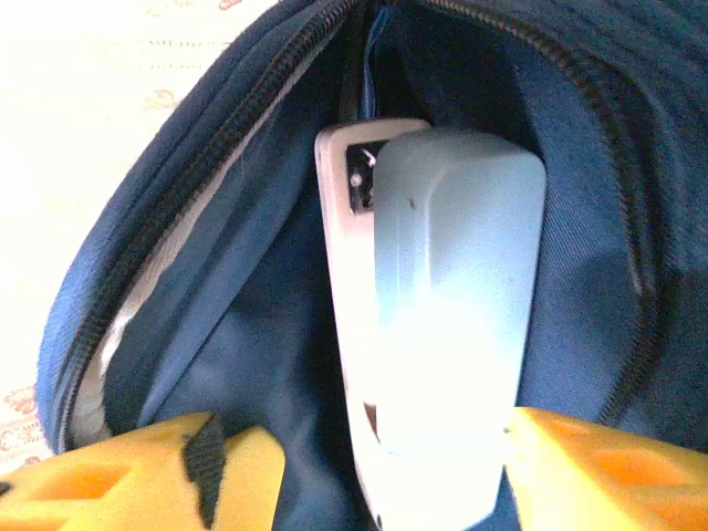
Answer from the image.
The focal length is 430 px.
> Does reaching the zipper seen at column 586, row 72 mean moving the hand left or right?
right
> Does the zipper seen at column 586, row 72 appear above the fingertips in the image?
yes
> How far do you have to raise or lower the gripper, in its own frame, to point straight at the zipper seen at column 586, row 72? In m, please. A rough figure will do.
0.07 up
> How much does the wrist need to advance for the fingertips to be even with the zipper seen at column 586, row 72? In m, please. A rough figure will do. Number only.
0.02
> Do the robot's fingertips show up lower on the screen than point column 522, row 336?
yes
